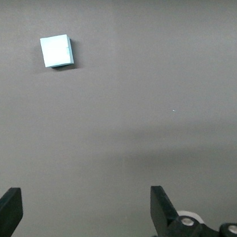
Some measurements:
Prompt: lateral offset of the light blue block located at (56, 51) from the gripper fingers (meters)? Round it. Use a full sentence.
Response: To line the gripper up with the light blue block located at (56, 51), it needs to move 0.09 m left.

Prompt: In gripper-forward terms, how far away is the light blue block located at (56, 51) from the tips (meters)? Round it. Use a full sentence.
Response: In the gripper's forward direction, the gap from the tips to the light blue block located at (56, 51) measures 0.34 m.

Prompt: In the gripper's frame of reference, is the light blue block located at (56, 51) up or down from the jaws' axis, and how much (meters)? Round it. Use a full sentence.
Response: The up/down move of the end effector in its own frame that lines it up with the light blue block located at (56, 51) is 0.18 m up.

